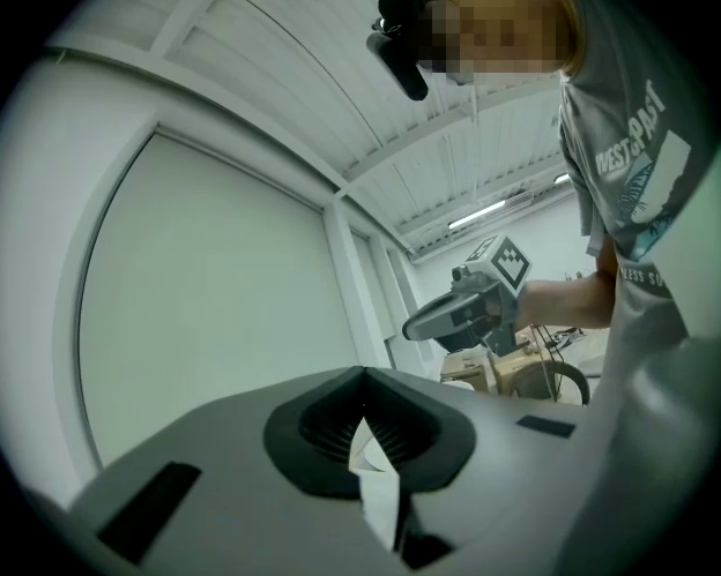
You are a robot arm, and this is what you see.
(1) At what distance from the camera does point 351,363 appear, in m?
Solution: Maybe 1.250m.
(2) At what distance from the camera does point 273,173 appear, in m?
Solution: Maybe 1.081m.
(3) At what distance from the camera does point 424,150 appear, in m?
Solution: Maybe 1.560m.
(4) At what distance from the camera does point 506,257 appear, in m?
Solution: Maybe 0.187m.
